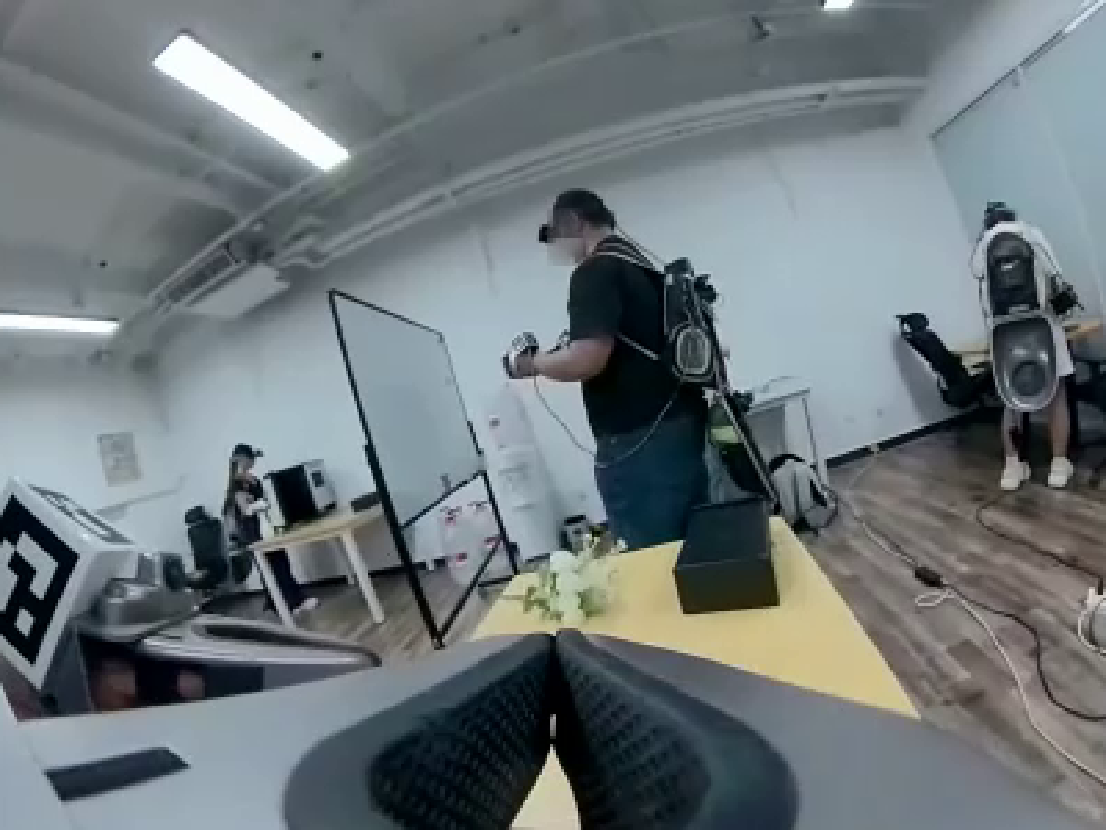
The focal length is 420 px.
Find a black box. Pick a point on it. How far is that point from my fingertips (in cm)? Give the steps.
Where the fingertips would meet: pixel (527, 627), depth ≈ 10.7 cm
Black box: pixel (725, 557), depth ≈ 58.7 cm
Forward = object depth - fingertip depth = 58.7 - 10.7 = 48.0 cm
Right of the fingertips ≈ 26.3 cm
Down from the fingertips ≈ 13.8 cm
Total distance = √(forward² + right² + down²) = √(48.0² + 26.3² + 13.8²) = 56.4 cm
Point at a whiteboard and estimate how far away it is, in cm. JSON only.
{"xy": [410, 435], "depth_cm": 183.5}
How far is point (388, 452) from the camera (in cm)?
158.3
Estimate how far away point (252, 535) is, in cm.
303.7
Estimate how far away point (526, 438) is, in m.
3.322
